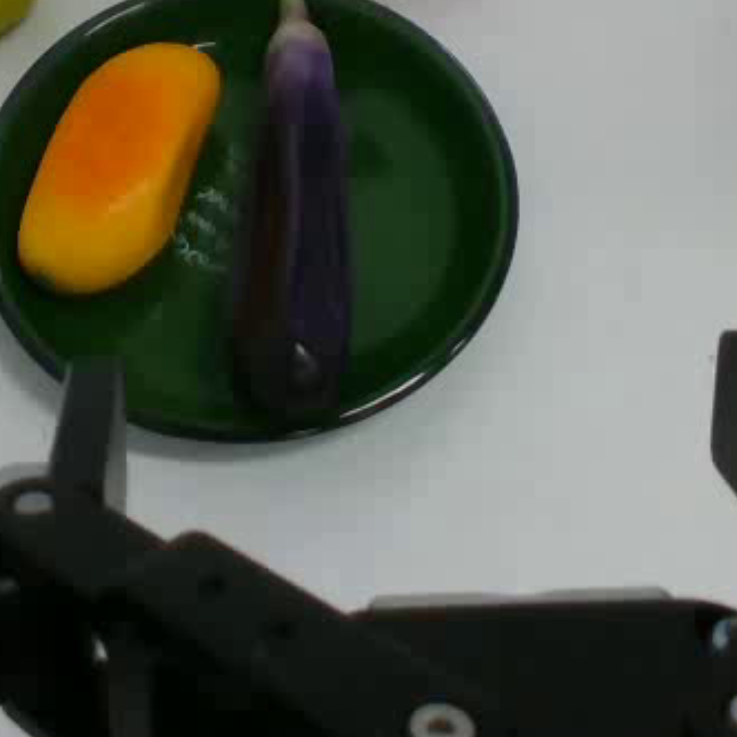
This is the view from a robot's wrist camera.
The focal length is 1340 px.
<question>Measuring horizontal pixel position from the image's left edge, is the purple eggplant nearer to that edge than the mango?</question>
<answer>no</answer>
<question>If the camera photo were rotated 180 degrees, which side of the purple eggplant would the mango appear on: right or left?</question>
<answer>right</answer>
